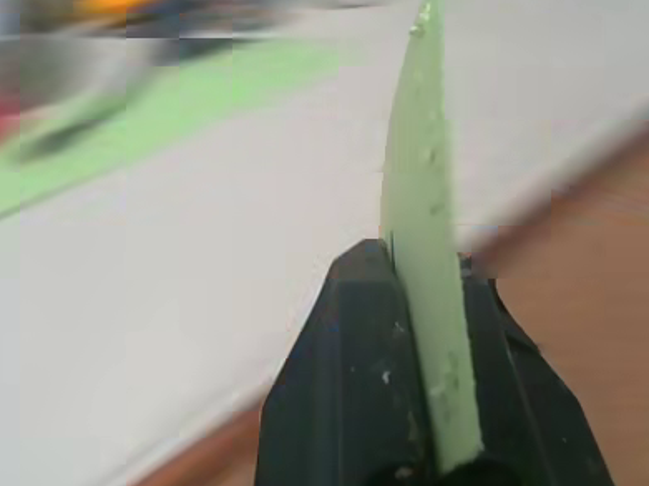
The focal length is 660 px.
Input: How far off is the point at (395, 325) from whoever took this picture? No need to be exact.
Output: 7 cm or so.
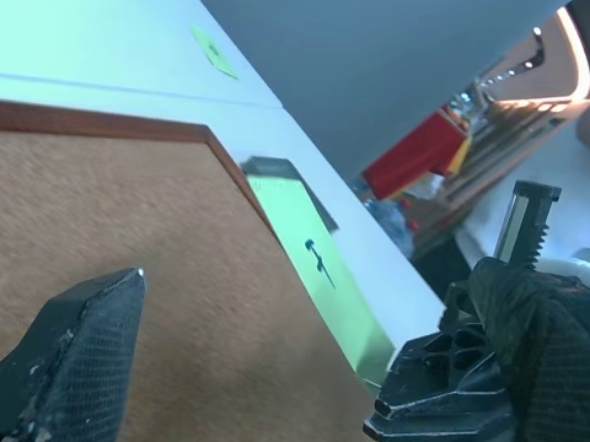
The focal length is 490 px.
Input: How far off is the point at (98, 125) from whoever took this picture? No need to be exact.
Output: 27 cm or so.
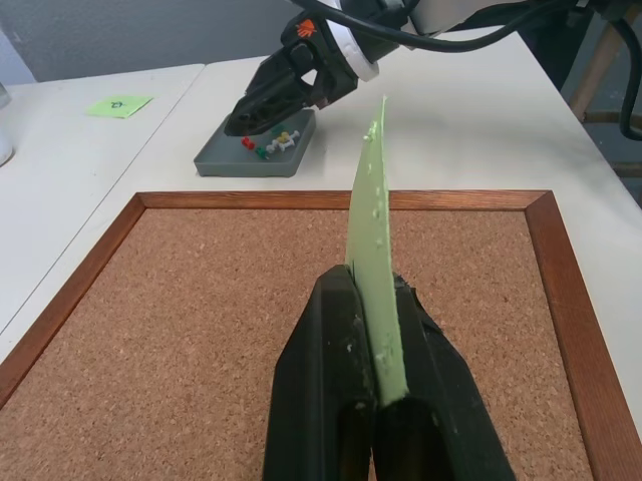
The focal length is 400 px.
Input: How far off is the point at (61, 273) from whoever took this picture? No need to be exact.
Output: 28 cm or so.
